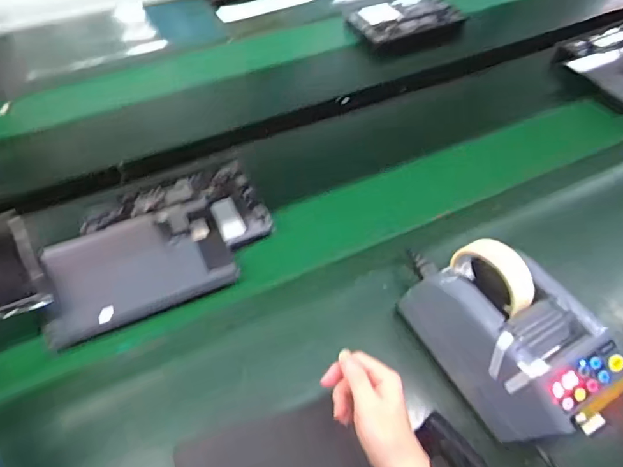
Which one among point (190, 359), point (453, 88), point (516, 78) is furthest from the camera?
point (453, 88)

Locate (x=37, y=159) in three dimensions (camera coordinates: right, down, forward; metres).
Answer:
(-0.580, -0.157, 0.910)

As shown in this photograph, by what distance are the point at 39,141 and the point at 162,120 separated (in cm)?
26.4

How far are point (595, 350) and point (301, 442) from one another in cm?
32.5

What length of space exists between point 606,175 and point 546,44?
0.987 feet

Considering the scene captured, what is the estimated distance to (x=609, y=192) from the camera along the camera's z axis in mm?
825

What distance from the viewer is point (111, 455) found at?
0.474 metres

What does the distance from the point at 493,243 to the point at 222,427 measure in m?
0.366

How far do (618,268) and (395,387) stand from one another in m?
0.632

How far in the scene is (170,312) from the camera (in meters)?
0.658

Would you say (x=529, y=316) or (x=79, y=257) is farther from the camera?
(x=79, y=257)

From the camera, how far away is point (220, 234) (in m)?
0.631

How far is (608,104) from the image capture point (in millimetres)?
865

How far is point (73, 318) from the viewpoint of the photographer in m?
0.605

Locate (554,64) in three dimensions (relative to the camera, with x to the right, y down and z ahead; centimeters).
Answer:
(50.4, -35.3, 92.9)

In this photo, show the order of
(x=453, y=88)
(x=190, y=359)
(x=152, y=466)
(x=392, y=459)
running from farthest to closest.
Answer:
(x=453, y=88) → (x=190, y=359) → (x=152, y=466) → (x=392, y=459)

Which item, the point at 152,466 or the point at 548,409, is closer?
the point at 548,409

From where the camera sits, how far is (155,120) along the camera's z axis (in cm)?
103.2

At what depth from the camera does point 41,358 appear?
1.893 ft

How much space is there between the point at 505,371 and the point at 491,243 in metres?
0.130

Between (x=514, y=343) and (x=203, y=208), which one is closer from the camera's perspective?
(x=514, y=343)

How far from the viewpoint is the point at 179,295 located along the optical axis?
62.9cm

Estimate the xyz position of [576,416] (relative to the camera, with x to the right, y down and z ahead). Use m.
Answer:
(0.240, 0.166, 0.411)
